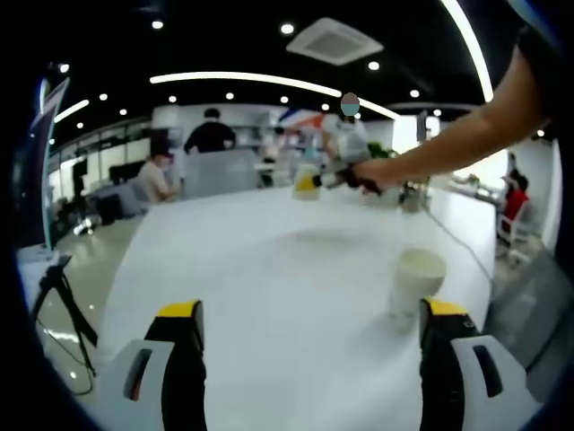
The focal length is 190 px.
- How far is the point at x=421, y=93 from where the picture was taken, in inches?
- 129.9 in
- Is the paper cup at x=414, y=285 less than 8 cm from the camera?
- no
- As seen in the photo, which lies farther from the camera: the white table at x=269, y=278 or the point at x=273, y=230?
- the point at x=273, y=230
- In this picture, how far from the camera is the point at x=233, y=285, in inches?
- 12.7 in
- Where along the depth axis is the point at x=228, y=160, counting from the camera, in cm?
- 104.6 cm
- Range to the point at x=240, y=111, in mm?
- 4348 mm
